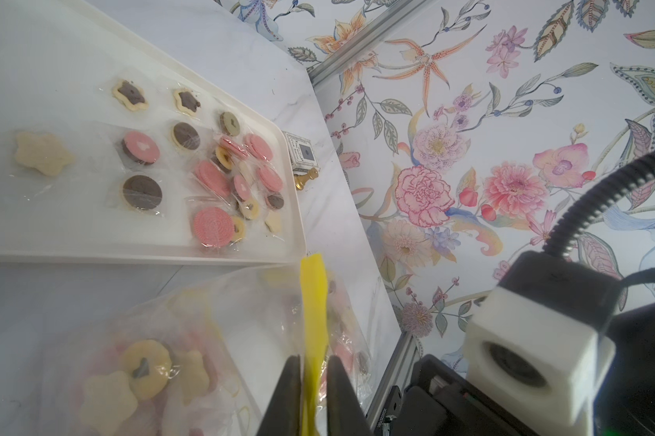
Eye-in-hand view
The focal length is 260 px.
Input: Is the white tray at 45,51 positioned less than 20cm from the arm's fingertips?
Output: No.
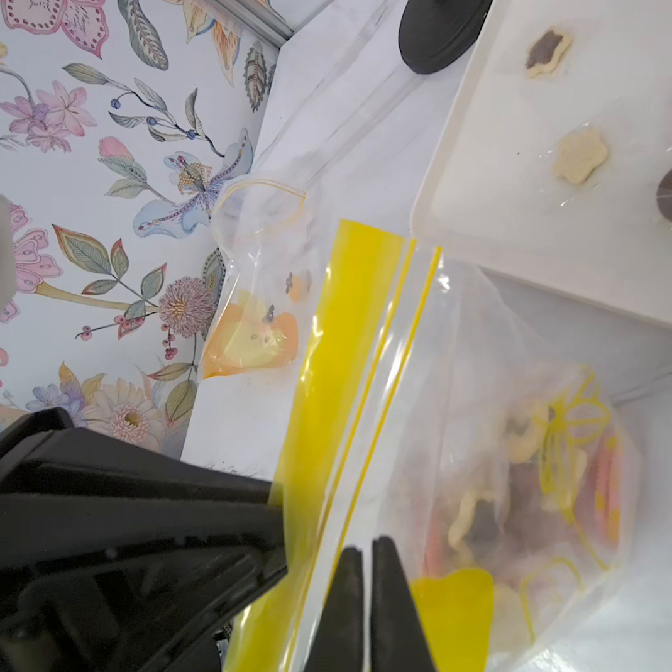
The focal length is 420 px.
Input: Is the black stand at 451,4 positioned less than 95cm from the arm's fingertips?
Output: Yes.
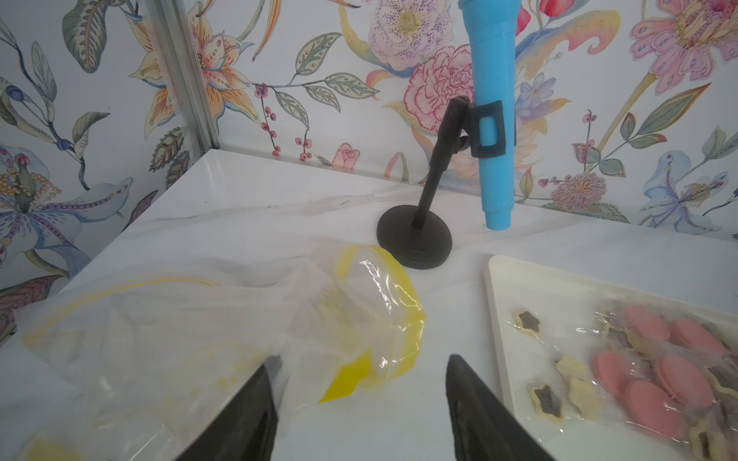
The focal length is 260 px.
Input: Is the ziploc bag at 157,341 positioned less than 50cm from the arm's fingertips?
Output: Yes.
